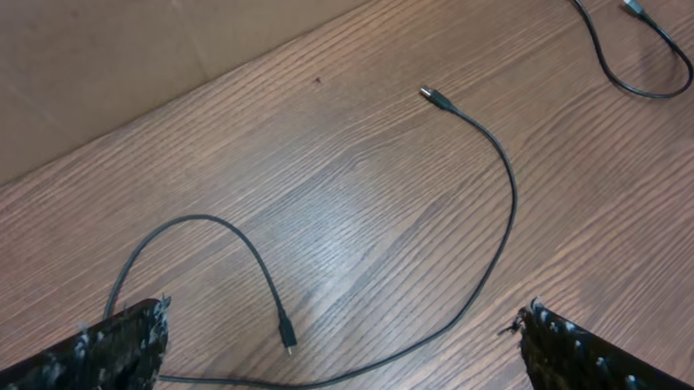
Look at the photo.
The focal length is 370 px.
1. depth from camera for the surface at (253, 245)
Looks like 37.0 cm.
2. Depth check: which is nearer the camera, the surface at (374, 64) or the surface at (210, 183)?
The closer one is the surface at (210, 183).
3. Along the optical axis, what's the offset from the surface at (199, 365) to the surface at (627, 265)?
That's about 6.9 cm.
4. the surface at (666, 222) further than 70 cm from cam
No.
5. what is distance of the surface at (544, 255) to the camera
Estimated at 39.7 cm.
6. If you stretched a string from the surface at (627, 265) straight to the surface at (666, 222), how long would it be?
approx 7.9 cm
